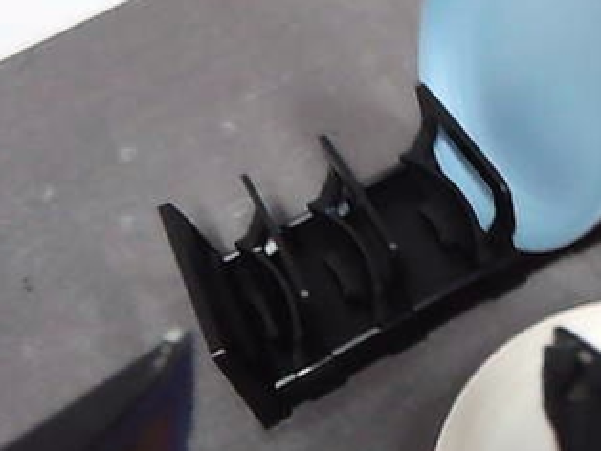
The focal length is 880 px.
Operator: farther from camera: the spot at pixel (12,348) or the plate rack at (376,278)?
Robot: the spot at pixel (12,348)
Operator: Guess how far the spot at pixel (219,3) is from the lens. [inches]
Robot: roughly 31 in
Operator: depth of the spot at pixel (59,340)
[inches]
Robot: roughly 23 in
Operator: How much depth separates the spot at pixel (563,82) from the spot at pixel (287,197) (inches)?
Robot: roughly 5 in
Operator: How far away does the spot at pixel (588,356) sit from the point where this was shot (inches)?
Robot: roughly 5 in
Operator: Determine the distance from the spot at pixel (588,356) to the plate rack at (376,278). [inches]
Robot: roughly 15 in
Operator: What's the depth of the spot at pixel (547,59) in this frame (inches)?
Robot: roughly 19 in
